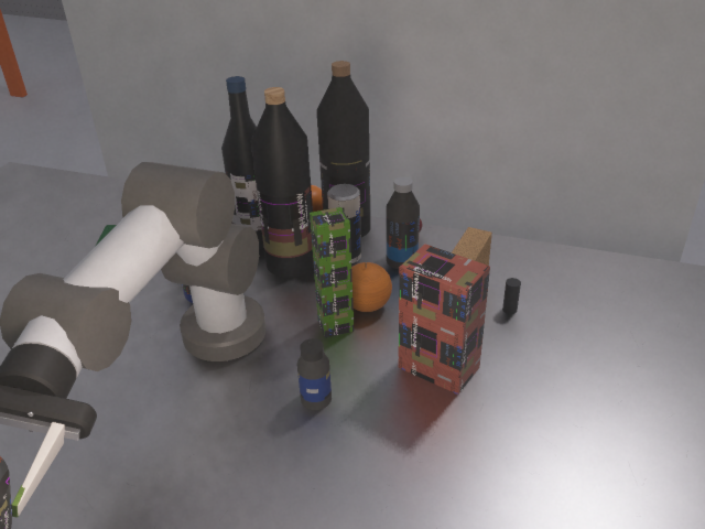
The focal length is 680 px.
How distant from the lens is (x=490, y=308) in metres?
1.076

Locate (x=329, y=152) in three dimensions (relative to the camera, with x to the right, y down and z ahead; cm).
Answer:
(-3.8, -18.8, 115.4)

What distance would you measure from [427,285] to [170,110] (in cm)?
110.5

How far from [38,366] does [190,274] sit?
26.8 centimetres

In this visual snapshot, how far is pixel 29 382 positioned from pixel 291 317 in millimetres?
448

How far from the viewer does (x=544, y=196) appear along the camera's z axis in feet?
4.984

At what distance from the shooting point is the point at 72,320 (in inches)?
28.97

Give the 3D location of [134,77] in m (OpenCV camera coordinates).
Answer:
(-0.540, -0.463, 1.700)

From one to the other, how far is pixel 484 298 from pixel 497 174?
70.3cm

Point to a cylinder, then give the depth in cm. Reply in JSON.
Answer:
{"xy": [511, 295], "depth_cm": 104.1}

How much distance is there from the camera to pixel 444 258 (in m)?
0.882

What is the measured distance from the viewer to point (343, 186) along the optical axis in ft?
3.725

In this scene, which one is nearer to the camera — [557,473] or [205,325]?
[557,473]

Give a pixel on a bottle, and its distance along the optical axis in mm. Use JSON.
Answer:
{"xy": [314, 375], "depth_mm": 875}

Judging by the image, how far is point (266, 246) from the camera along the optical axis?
3.759 ft

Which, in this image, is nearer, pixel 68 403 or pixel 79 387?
pixel 68 403

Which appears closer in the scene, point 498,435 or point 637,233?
point 498,435

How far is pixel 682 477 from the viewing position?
80.7 cm

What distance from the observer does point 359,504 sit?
0.791 metres
